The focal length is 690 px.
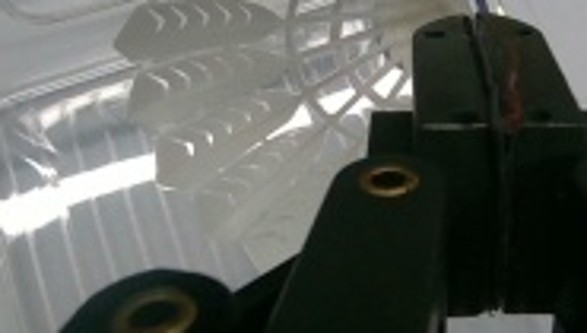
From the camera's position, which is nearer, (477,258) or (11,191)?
(477,258)

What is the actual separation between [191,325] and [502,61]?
6.4 cm

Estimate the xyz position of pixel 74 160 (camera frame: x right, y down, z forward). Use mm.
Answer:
(-71, -3, 249)

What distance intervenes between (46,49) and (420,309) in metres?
0.228

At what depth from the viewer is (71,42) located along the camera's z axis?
0.855 feet

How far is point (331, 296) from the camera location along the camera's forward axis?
6.4cm

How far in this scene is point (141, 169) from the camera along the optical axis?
0.808ft

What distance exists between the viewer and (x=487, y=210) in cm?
8.7

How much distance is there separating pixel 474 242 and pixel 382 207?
19 millimetres

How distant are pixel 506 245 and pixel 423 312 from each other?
31 mm

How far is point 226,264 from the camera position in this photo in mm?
235

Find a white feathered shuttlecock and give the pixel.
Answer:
(239, 55)

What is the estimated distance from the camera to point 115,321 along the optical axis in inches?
2.58

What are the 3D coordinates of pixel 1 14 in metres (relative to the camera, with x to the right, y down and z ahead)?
(-0.101, -0.055, 0.265)

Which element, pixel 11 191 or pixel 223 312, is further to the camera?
pixel 11 191

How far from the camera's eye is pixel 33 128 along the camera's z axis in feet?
0.828

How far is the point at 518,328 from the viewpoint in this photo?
22.3 cm
